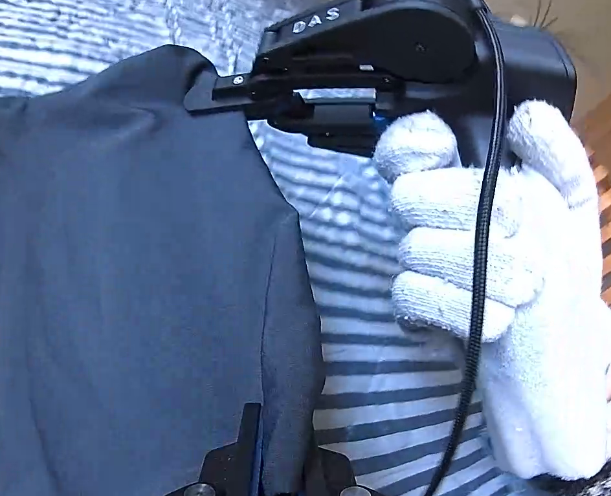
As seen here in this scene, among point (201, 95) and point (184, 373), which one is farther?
point (201, 95)

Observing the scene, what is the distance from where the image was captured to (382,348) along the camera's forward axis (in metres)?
0.225

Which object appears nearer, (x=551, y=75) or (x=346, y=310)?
(x=551, y=75)

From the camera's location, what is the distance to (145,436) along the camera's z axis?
0.109 meters

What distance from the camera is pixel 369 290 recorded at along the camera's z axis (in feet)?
0.820

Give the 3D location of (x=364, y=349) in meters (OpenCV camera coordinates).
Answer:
(0.033, 0.055, 0.216)

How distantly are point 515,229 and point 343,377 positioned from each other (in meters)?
0.114

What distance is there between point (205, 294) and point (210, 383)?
0.112 feet

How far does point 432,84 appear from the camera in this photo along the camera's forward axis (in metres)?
0.137

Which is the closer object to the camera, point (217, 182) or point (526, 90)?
point (526, 90)

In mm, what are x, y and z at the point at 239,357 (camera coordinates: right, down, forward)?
(-23, 38, 137)

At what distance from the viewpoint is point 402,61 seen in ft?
0.422

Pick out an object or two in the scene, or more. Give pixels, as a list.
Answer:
- grey pants (48, 272)

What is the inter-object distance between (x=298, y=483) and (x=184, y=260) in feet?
0.321

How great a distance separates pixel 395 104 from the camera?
0.485ft

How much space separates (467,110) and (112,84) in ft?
0.543

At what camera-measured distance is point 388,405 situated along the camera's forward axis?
20.2cm

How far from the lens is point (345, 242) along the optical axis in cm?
26.5
